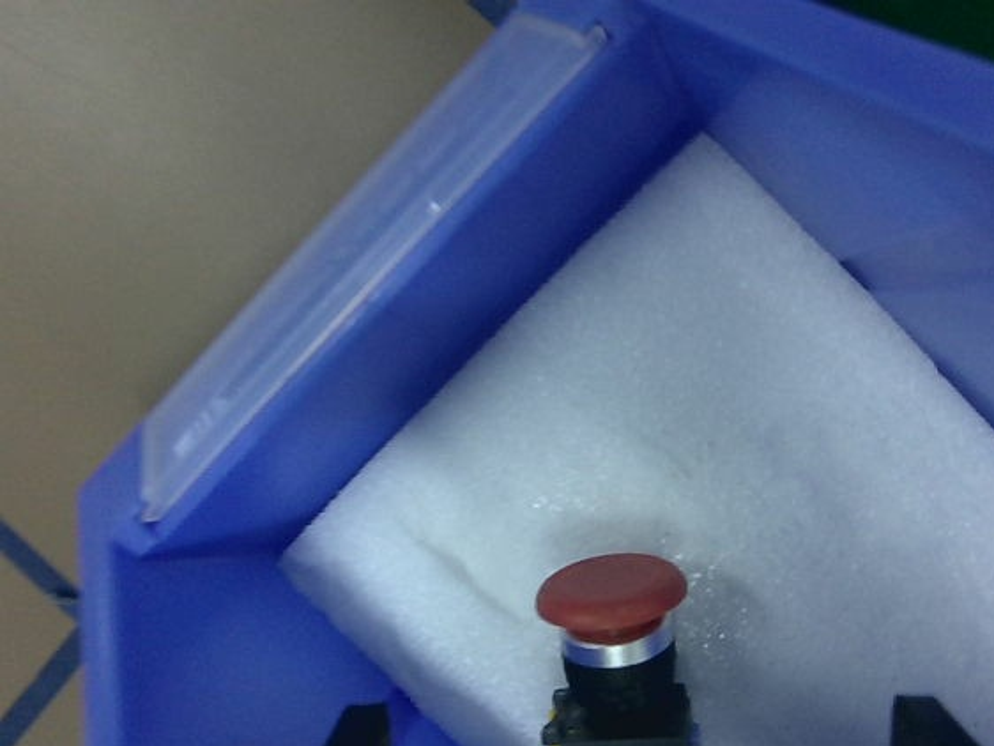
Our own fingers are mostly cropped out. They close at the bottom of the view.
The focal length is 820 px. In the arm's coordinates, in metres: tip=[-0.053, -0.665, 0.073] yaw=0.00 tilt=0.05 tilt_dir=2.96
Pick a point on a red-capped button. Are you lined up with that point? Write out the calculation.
Red-capped button: at (611, 600)
Spot straight below the gripper: (632, 680)
Offset right in the picture ~ -0.004 m
Offset up in the picture ~ 0.018 m
Picture right, in the arm's axes = (cos(yaw), sin(yaw)) = (cos(0.00), sin(0.00)) = (1.000, 0.000)
Picture up, in the arm's axes = (-sin(yaw), cos(yaw)) = (0.000, 1.000)
Move = offset right * picture right + offset up * picture up = -0.004 * (1.000, 0.000) + 0.018 * (0.000, 1.000) = (-0.004, 0.018) m
Goal = tip + move = (-0.053, -0.665) + (-0.004, 0.018) = (-0.057, -0.647) m
Distance to move = sqrt((-0.004)**2 + 0.018**2) = 0.018 m
Lined up (within 0.02 m)? 0.018 < 0.02, so yes
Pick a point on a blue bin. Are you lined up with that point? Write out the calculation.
Blue bin: at (945, 172)
Spot straight below the gripper: (632, 680)
Offset right in the picture ~ 0.043 m
Offset up in the picture ~ 0.095 m
Picture right, in the arm's axes = (cos(yaw), sin(yaw)) = (cos(0.00), sin(0.00)) = (1.000, 0.000)
Picture up, in the arm's axes = (-sin(yaw), cos(yaw)) = (0.000, 1.000)
Move = offset right * picture right + offset up * picture up = 0.043 * (1.000, 0.000) + 0.095 * (0.000, 1.000) = (0.043, 0.095) m
Goal = tip + move = (-0.053, -0.665) + (0.043, 0.095) = (-0.010, -0.570) m
Distance to move = sqrt(0.043**2 + 0.095**2) = 0.104 m
Lined up (within 0.02 m)? 0.104 >= 0.02, so no
